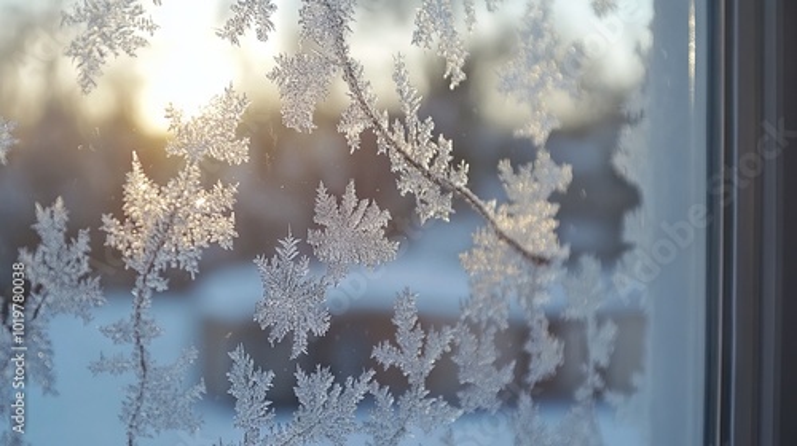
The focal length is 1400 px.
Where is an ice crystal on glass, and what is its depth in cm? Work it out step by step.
Position in the image: (290, 297)
Edges: (281, 241), (302, 352)
Apparent span = √((302 − 281)² + (352 − 241)²) = 113 px
Physical span ≈ 2.8 cm
Distance = focal length × physical span / apparent span = 1400 × 2.8 / 113 = 34.7 cm
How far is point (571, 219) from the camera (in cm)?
36.0
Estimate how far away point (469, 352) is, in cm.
35.4
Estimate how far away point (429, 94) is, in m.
0.351
